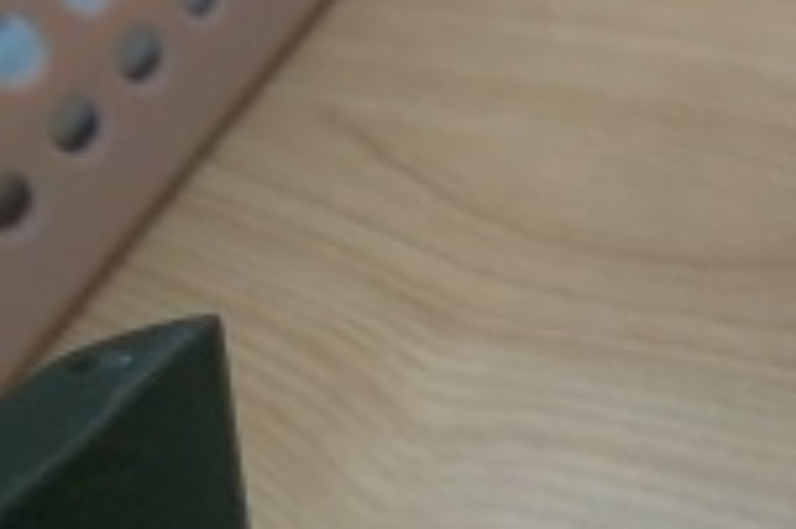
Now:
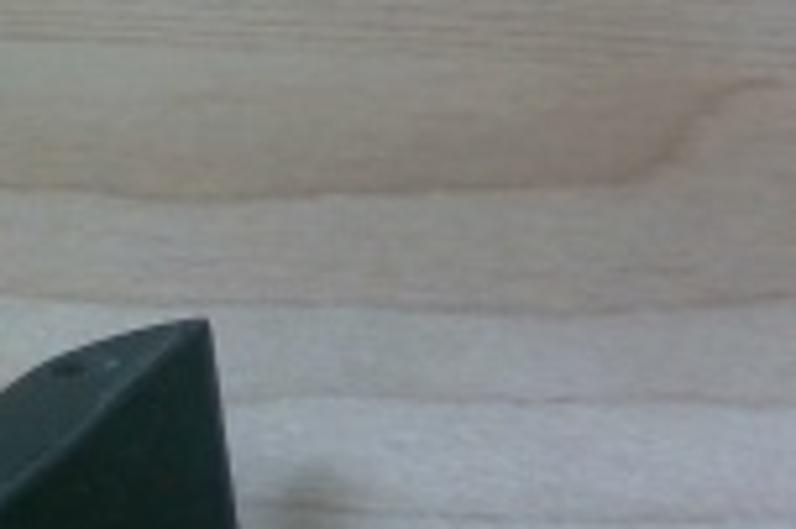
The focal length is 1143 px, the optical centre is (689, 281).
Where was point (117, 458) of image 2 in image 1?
on the gripper
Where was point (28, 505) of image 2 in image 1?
on the gripper
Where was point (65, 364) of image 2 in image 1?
on the gripper
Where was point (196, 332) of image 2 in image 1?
on the gripper
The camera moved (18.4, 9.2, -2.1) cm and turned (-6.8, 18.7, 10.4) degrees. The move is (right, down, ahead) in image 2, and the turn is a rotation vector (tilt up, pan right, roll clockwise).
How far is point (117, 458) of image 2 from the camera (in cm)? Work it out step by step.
Same point in image 1: it moves with the camera, so can't triangulate
Depth ≈ 7.0 cm
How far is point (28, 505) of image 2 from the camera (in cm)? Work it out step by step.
Same point in image 1: it moves with the camera, so can't triangulate
Depth ≈ 6.2 cm
